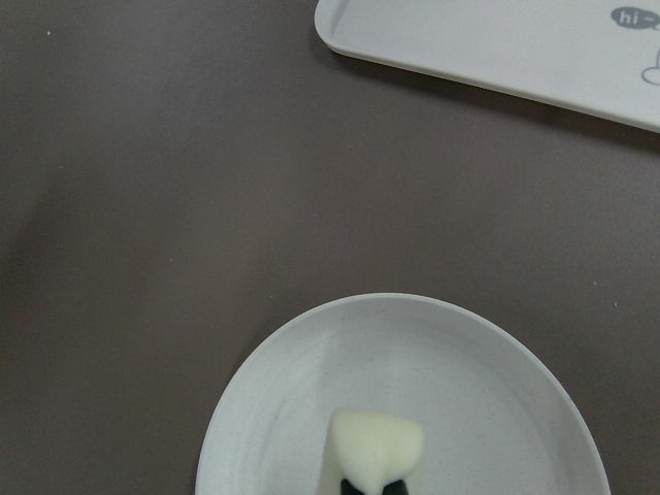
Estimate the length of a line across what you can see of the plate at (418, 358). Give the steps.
Real span ≈ 17.3 cm
Opposite edges: (223, 394), (566, 394)
Apparent span = 566 - 223 = 343 px
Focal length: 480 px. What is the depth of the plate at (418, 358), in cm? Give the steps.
Depth = focal length * real span / apparent span = 480 * 17.3 / 343 = 24.2 cm
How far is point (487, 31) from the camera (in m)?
0.320
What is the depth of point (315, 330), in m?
0.267
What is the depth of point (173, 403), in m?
0.293
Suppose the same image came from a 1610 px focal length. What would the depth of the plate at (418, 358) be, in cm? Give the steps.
Depth = focal length * real span / apparent span = 1610 * 17.3 / 343 = 81.2 cm
